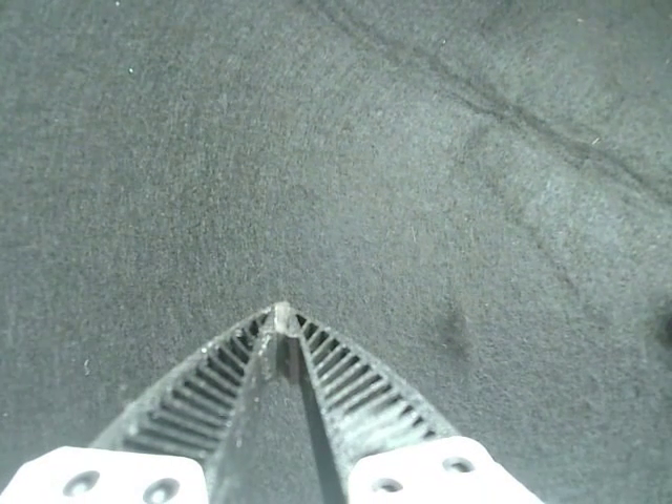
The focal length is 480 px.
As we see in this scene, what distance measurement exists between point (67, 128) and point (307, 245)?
0.108 meters

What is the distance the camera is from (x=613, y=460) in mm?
144

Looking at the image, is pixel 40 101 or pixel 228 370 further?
pixel 40 101

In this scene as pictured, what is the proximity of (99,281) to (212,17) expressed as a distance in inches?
4.83

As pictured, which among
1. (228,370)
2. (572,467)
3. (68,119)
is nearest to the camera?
(228,370)

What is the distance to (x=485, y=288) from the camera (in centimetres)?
16.2

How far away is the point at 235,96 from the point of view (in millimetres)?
194

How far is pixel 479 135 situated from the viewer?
0.183 m

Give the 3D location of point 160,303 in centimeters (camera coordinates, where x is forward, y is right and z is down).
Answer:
(16.4, -5.7, 2.0)

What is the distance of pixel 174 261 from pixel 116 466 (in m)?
0.104

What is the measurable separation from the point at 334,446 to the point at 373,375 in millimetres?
20

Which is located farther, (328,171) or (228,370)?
(328,171)

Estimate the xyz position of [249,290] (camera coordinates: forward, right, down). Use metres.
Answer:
(0.165, -0.027, 0.016)

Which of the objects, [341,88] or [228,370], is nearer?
[228,370]

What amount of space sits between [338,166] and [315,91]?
35mm

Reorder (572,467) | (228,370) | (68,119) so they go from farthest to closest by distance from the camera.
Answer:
(68,119), (572,467), (228,370)

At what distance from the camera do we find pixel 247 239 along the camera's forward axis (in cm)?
17.2

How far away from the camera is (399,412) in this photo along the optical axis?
89 millimetres

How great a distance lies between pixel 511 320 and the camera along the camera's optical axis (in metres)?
0.158

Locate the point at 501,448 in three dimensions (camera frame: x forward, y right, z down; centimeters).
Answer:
(14.5, 5.3, 6.2)

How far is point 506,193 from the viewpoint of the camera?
0.573ft

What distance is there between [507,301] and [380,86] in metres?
0.097

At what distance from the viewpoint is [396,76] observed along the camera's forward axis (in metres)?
0.194
